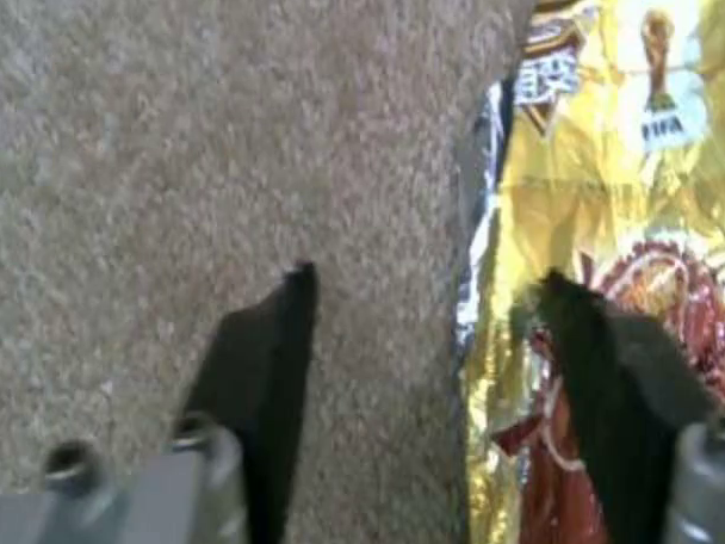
Estimate how far the point at x=410, y=432 lies from the point at x=425, y=354 in the physical scene. [mm]

Roughly 15 millimetres.

Point to the carpet, then give the depth in mm. If something is missing from the image, reply none.

x=55, y=98, 155 millimetres

